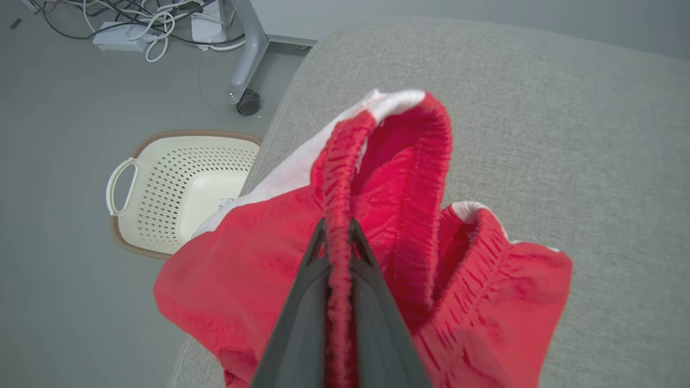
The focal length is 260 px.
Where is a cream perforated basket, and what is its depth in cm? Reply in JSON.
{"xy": [178, 188], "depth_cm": 60.1}
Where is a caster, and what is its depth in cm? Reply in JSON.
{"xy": [249, 103], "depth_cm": 64.9}
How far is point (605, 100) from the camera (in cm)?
19.3
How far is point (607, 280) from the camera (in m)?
0.153
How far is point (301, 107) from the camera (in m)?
0.250
